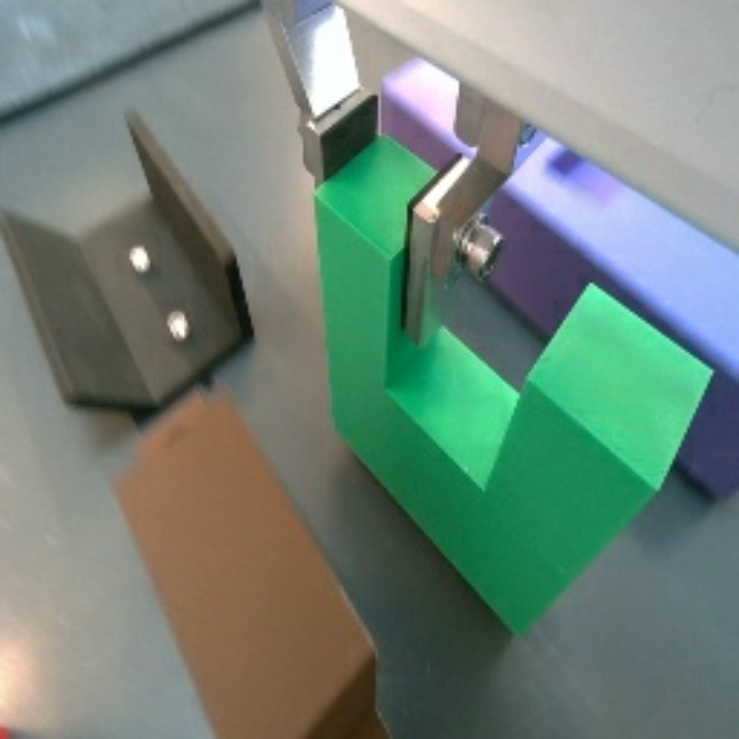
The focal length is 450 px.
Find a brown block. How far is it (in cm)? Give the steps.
Position in the image: (272, 648)
Endpoints: (167, 617), (322, 554)
Span in pixels = √((322 − 167)² + (617 − 554)²) = 167 px
Physical span ≈ 3.2 cm
Distance = focal length × physical span / span in pixels = 450 × 3.2 / 167 = 8.6 cm
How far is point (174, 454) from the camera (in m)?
0.10
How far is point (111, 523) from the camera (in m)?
0.20
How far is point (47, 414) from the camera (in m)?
0.23
